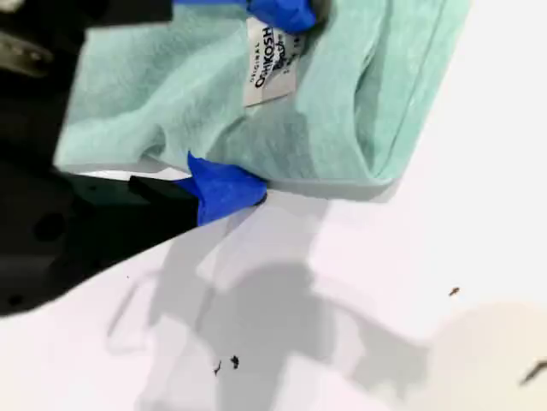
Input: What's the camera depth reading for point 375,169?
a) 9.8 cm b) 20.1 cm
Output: a
